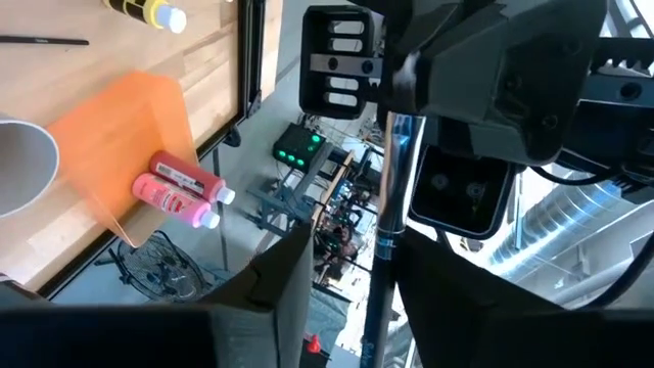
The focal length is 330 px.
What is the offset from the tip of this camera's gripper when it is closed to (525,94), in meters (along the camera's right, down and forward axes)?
(0.061, -0.050, 0.009)

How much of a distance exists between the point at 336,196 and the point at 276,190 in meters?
0.745

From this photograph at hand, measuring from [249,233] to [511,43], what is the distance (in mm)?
4286

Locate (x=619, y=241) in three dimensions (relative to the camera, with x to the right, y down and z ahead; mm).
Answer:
(2129, 432, 2380)

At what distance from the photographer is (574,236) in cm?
276.8

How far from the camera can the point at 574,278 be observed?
262.0 centimetres

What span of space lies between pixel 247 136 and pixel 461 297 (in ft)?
10.465

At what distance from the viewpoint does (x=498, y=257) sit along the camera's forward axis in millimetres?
3386

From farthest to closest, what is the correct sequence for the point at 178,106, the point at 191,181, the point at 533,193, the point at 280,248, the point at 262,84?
the point at 533,193
the point at 262,84
the point at 191,181
the point at 178,106
the point at 280,248

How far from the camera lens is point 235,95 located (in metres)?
0.801

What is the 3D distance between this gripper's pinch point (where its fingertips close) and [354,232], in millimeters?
4027

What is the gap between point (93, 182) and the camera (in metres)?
0.511

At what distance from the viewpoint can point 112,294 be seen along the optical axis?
7.153 ft

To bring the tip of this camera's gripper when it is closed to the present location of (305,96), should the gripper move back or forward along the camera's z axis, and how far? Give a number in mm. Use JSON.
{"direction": "forward", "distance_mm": 80}

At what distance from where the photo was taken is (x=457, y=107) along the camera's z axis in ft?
0.297

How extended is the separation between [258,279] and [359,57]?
0.132 meters

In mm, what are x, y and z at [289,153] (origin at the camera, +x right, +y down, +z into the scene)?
(-421, -332, 3912)

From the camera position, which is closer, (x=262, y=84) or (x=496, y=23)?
(x=496, y=23)

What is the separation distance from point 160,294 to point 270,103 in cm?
203.5

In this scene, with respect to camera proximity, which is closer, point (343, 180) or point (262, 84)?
point (262, 84)

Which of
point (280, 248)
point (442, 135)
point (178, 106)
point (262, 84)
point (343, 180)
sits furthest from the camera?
point (343, 180)

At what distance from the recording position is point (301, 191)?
3.781m

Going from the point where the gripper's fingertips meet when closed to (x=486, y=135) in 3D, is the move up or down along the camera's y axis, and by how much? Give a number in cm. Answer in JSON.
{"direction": "up", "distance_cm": 3.6}

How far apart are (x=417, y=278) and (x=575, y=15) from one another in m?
0.098

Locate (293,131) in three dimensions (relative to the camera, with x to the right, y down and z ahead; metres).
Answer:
(-0.392, -0.627, 4.115)

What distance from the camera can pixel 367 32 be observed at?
0.171 m

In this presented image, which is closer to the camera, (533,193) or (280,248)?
(280,248)
